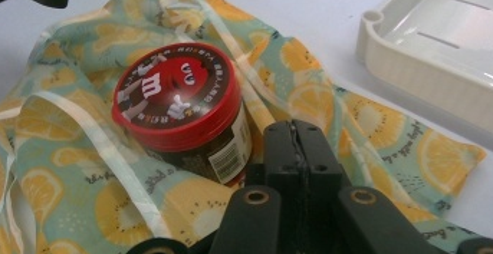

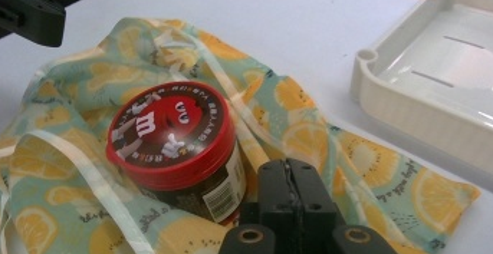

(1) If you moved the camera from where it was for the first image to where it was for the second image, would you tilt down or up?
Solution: up
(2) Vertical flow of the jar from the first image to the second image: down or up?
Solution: down
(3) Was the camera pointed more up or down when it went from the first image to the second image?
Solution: up
